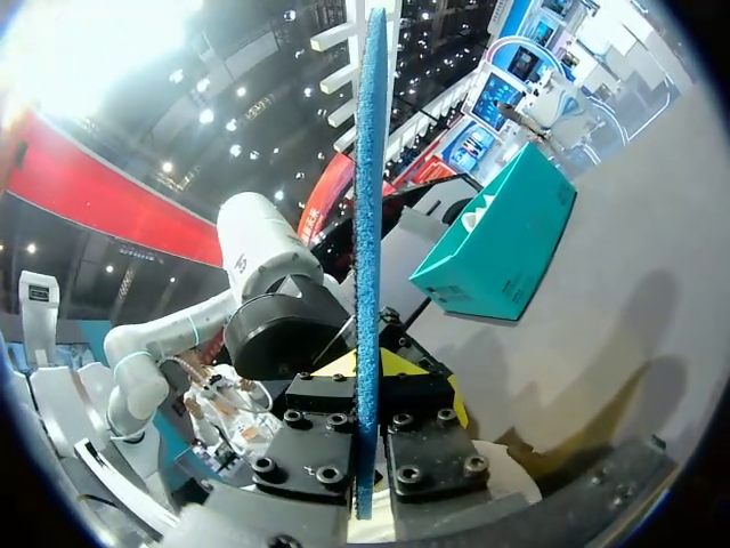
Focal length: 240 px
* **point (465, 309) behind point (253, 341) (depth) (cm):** 33.8
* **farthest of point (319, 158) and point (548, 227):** point (319, 158)
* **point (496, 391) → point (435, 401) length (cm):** 22.8
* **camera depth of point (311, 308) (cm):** 17.0
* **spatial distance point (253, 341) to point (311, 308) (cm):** 5.3
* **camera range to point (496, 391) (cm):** 22.7
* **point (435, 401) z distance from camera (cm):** 7.0
